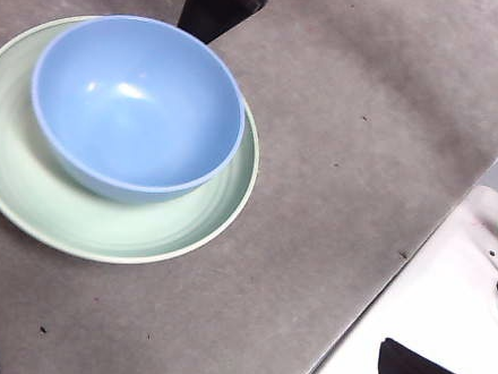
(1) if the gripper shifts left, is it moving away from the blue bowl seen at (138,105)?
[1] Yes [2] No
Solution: [2] No
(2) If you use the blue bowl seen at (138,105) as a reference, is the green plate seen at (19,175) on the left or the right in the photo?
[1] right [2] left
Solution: [2] left
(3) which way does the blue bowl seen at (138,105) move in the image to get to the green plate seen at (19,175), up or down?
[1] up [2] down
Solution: [2] down
